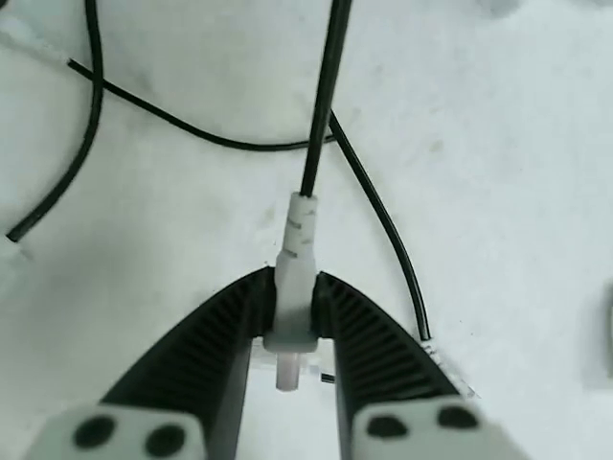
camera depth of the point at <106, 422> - 0.073 m
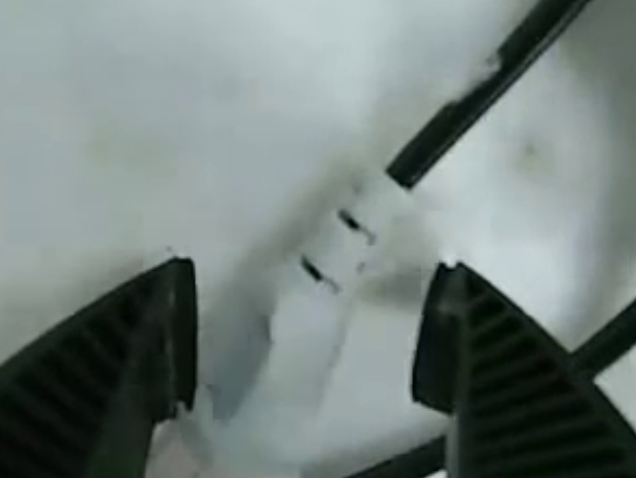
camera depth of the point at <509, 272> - 0.130 m
